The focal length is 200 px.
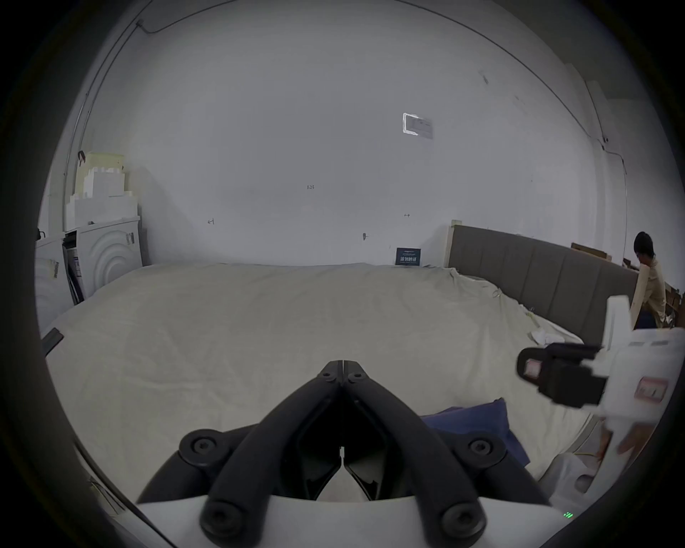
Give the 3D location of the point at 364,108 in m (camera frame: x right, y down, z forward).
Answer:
(0.131, -1.037, 0.981)

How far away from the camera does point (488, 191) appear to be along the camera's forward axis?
1213 millimetres

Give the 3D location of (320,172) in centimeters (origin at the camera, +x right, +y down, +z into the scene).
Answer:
(-13.0, -59.9, 108.5)

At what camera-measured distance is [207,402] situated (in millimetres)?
252

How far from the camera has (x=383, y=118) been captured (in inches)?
39.89

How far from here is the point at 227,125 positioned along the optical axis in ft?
2.97

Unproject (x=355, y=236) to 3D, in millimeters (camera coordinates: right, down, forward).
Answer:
(78, -237, 1219)

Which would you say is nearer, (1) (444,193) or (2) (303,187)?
(2) (303,187)

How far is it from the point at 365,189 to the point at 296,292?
0.77m

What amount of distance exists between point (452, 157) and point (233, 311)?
1.55 metres

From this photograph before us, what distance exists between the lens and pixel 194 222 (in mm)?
1064

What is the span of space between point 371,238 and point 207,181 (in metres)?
1.11

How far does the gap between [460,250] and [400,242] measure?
385 millimetres

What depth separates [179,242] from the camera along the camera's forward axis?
1.08 metres

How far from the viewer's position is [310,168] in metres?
1.07

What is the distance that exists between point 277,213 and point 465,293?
108.0cm

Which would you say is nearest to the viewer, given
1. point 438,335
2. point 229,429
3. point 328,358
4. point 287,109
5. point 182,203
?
point 229,429

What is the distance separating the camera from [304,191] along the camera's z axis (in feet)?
3.63

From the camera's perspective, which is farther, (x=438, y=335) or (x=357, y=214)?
(x=357, y=214)

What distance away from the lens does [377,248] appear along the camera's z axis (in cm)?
125.7

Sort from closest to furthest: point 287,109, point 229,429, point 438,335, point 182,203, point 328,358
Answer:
point 229,429 < point 328,358 < point 438,335 < point 287,109 < point 182,203

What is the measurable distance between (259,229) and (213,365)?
0.95m

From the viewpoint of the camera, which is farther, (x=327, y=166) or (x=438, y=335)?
(x=327, y=166)
